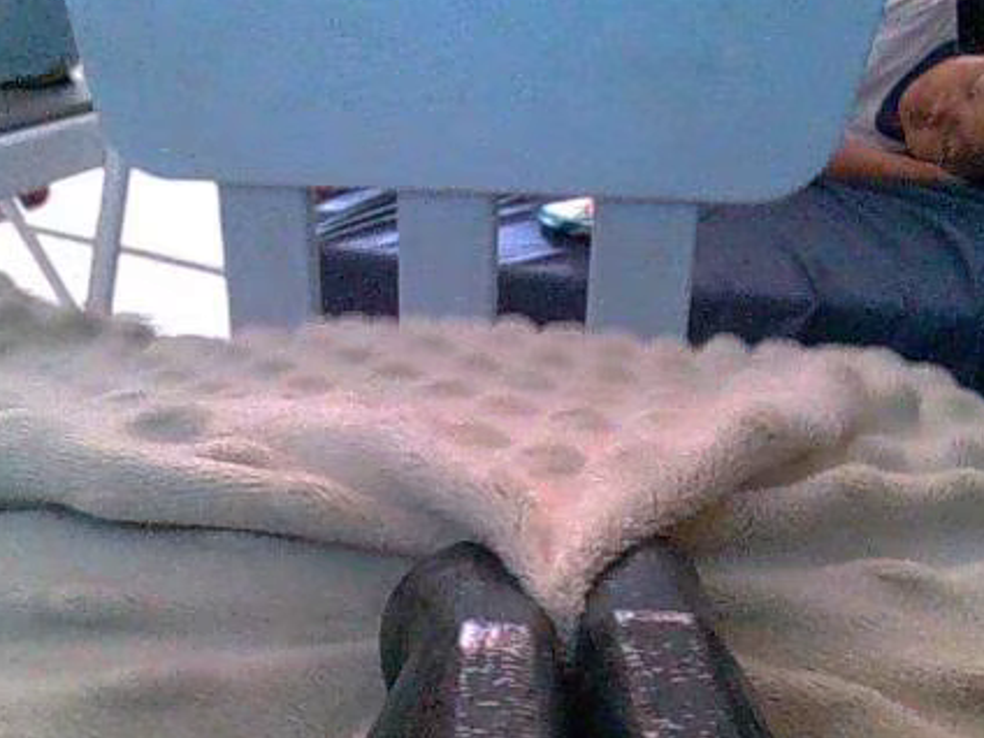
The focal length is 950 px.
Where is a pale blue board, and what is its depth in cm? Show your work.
Pixel: (641, 80)
Edges: (89, 82), (855, 82)
Span in the image = 855 - 89 = 766 px
Actual span: about 32.4 cm
Depth = focal length * actual span / span in the image = 950 * 32.4 / 766 = 40.2 cm
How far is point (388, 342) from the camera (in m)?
0.23
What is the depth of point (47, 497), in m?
0.12
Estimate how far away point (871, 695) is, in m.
0.10
